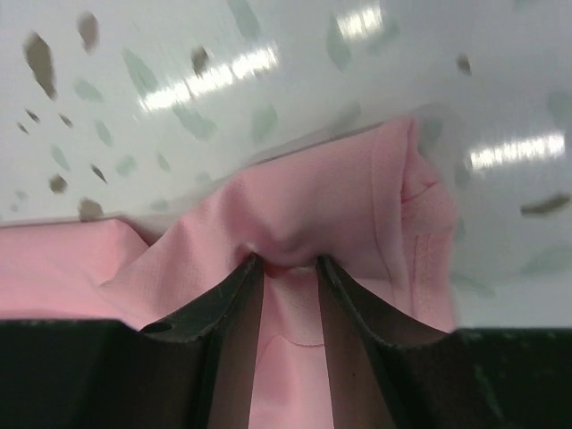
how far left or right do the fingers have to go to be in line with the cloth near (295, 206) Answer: 0.2 centimeters to the right
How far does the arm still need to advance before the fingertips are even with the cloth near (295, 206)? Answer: About 0.8 centimeters
